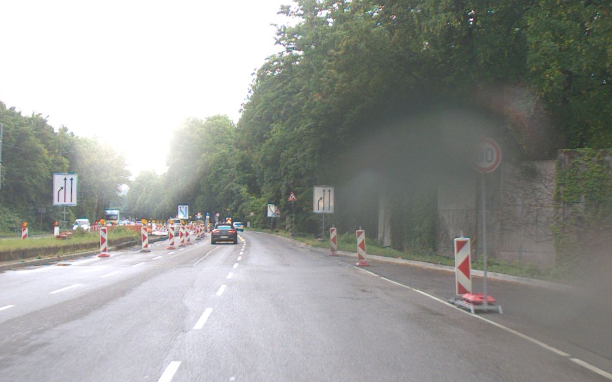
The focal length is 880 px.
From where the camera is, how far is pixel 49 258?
112 ft

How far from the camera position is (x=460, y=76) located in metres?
34.2

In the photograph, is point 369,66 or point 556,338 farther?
point 369,66

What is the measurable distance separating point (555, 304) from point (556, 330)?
3.97 meters

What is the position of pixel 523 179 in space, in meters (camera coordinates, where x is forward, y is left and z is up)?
(30.66, -7.61, 0.40)

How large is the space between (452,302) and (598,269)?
399 inches

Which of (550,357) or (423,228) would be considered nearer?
(550,357)

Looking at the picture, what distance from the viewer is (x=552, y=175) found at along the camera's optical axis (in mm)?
29814

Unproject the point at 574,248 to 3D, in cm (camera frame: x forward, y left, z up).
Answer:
(2605, -802, -163)

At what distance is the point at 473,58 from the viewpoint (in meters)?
33.8

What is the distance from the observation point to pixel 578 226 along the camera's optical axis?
26.1 metres

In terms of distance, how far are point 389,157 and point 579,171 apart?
124 ft

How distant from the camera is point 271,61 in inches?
3156

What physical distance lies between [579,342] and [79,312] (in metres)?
8.21

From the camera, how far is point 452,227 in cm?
3670

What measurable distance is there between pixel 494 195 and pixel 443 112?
152 inches

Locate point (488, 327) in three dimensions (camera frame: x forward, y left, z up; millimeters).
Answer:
(13325, -2795, -1992)

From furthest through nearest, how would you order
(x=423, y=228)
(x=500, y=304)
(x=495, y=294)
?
(x=423, y=228)
(x=495, y=294)
(x=500, y=304)

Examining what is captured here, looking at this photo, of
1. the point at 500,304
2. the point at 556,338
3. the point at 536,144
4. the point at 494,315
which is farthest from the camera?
the point at 536,144

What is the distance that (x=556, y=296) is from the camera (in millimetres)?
18896

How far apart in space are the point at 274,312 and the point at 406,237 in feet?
119

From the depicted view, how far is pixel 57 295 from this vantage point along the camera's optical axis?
61.6ft

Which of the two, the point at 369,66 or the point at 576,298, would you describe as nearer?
the point at 576,298
